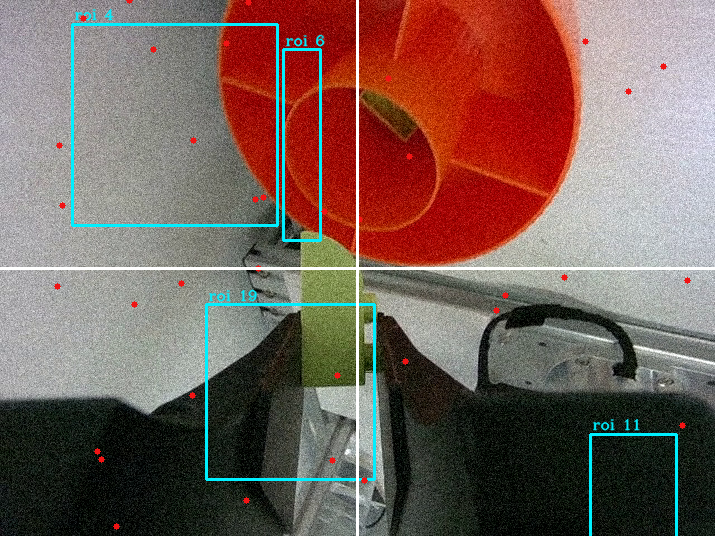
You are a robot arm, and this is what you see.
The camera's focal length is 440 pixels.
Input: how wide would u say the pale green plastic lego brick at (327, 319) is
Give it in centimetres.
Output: around 2.5 cm
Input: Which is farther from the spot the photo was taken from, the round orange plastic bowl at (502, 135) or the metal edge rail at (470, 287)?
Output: the metal edge rail
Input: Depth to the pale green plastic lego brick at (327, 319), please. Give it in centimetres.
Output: around 13.3 cm
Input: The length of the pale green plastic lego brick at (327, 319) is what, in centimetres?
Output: around 4.4 cm
